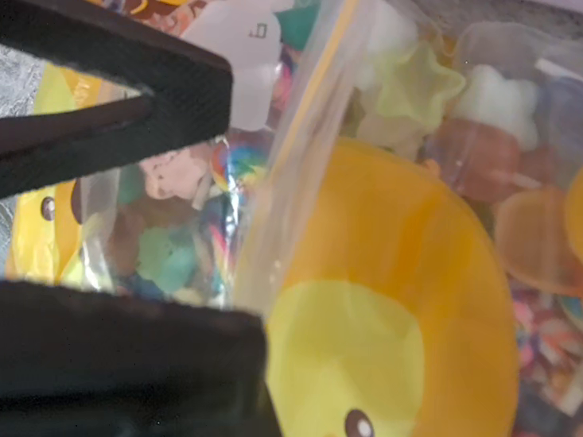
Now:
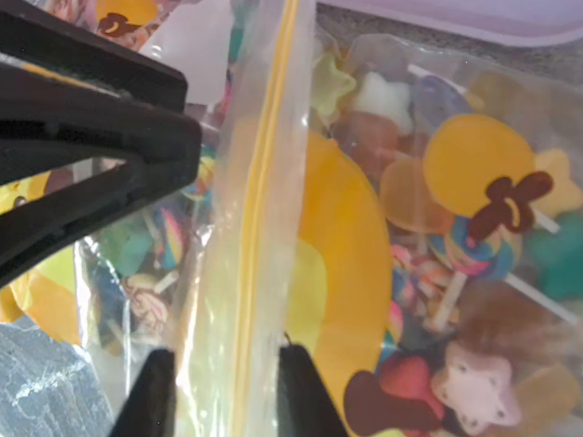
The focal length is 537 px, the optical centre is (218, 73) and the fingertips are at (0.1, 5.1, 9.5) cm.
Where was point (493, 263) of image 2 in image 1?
out of view
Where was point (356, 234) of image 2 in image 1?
[466, 297]
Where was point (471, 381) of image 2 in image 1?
out of view
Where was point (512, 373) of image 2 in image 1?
out of view
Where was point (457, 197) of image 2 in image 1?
out of view
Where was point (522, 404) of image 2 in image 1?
out of view
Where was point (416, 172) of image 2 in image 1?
[549, 212]
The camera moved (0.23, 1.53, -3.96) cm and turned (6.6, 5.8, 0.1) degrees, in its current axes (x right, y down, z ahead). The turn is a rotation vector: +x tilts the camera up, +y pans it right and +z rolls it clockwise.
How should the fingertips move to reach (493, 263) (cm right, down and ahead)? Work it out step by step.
Same point in image 1: out of view, so can't triangulate
Estimated depth ≈ 16.0 cm
Right of the camera ≈ 8.2 cm
Down from the camera ≈ 5.3 cm
From the fingertips = (right, down, depth) - fingertips = (8.2, 5.3, 16.0) - (0.1, 5.1, 9.5) = (8.1, 0.2, 6.5) cm
Would the fingertips close on that exact spot? no
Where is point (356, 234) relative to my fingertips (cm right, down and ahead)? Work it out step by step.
Same point in image 1: (466, 297)
Lens distortion: small
With the camera's turn undone = (466, 297) rotated by (-6.6, -5.8, -0.1) degrees = (415, 362)
Shift in y = 362 - 234 = 128 px
Pixels from centre = 362 - 73 = 289 px
Depth = (focal length × move down - pixels from centre × move ahead) / shift = (537 × 1.53 - 289 × (-3.96)) / 128 = (821.61 - (-1144.44)) / 128 = 1966.05 / 128 = 15.4 cm
Right of the camera ≈ 3.9 cm
Down from the camera ≈ 4.3 cm
From the fingertips = (right, down, depth) - fingertips = (3.9, 4.3, 15.4) - (0.1, 5.1, 9.5) = (3.8, -0.8, 5.9) cm
Would the fingertips close on that exact spot? no
